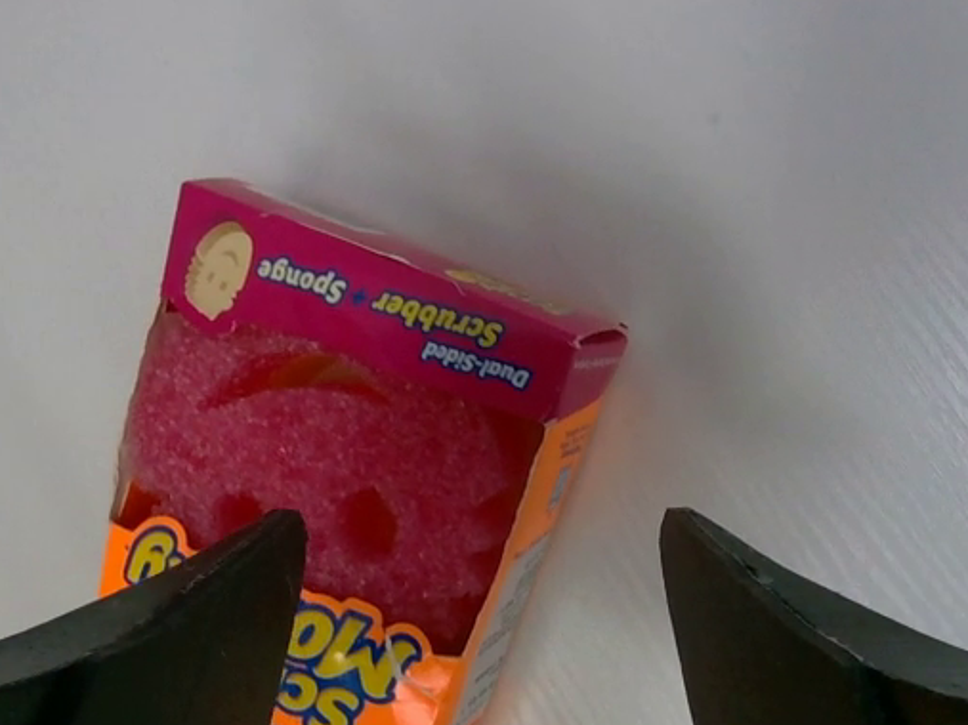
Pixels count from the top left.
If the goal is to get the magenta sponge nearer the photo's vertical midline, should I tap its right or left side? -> left
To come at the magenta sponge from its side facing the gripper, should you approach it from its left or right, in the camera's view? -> right
